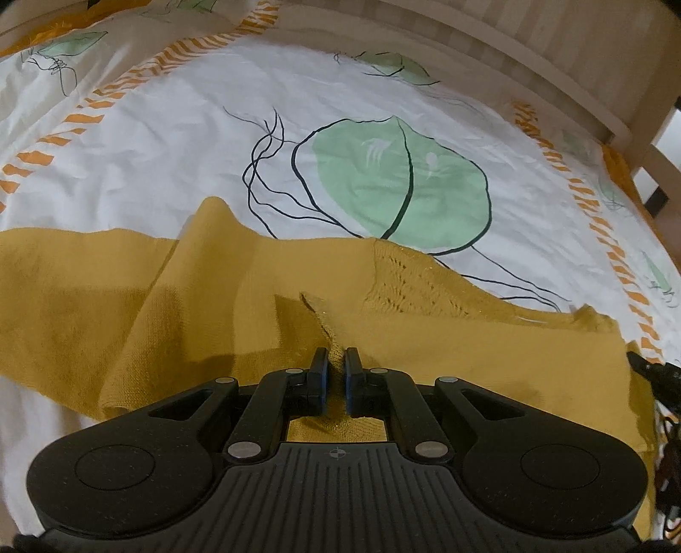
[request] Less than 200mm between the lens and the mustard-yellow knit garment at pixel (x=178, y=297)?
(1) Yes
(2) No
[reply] (1)
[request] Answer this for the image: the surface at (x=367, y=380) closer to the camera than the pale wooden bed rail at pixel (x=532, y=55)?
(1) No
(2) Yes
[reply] (2)
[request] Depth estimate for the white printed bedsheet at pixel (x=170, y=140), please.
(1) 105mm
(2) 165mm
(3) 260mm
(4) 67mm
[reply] (3)
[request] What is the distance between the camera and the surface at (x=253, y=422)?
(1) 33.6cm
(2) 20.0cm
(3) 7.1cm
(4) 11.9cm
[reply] (3)
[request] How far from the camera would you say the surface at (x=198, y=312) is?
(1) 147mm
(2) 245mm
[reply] (1)
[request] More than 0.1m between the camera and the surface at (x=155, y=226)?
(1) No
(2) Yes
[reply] (2)
